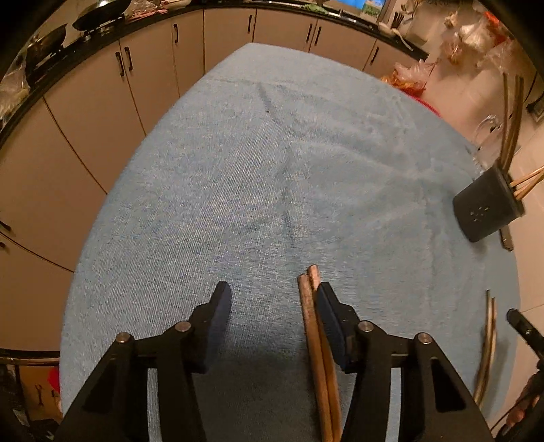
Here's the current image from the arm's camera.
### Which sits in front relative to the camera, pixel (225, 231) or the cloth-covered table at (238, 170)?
In the comparison between pixel (225, 231) and the cloth-covered table at (238, 170), the closer to the camera is pixel (225, 231).

